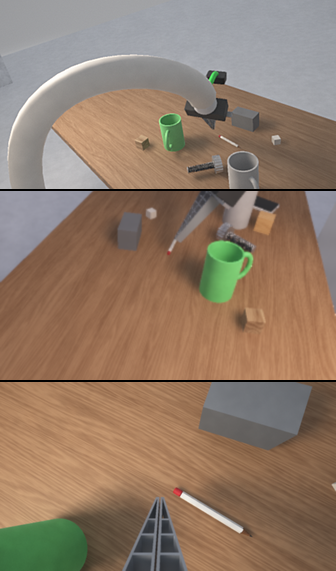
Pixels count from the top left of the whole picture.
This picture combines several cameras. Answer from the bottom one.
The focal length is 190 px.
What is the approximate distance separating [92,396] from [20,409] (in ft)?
0.298

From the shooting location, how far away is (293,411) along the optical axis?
0.484ft

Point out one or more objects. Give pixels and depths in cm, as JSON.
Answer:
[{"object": "block", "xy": [255, 411], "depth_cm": 15.0}, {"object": "pencil", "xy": [210, 511], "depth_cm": 18.8}]

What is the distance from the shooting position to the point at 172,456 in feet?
0.668

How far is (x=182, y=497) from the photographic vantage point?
193mm

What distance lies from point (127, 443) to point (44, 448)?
0.099m

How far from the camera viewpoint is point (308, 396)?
14.8 centimetres

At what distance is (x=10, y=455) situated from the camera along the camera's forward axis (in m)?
0.220

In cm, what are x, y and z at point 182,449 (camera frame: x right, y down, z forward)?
(1.5, -3.0, 20.3)

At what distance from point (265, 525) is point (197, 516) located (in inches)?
2.69

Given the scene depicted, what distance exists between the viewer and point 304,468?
0.626 feet

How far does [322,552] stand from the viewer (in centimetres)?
18.1

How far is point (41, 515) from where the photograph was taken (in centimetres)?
20.9

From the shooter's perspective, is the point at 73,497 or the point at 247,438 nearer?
the point at 247,438

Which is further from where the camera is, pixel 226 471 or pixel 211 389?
pixel 226 471

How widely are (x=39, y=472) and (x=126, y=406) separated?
12.7cm

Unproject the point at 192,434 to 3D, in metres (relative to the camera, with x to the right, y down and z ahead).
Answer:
(0.027, -0.046, 0.204)
